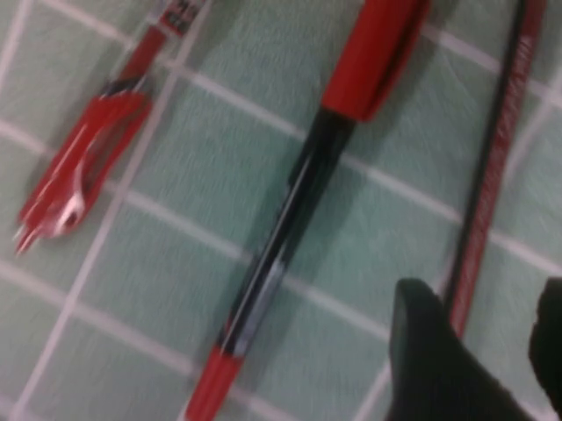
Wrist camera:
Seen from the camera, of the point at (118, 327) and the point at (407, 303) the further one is the point at (118, 327).
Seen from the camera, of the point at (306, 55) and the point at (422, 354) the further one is the point at (306, 55).
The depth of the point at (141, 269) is 6.9 in.
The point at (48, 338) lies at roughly 7.2 in from the camera.
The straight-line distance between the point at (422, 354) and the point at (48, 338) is 5.6 in.
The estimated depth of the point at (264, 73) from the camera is 6.4 in.
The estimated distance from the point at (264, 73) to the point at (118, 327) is 3.8 in.
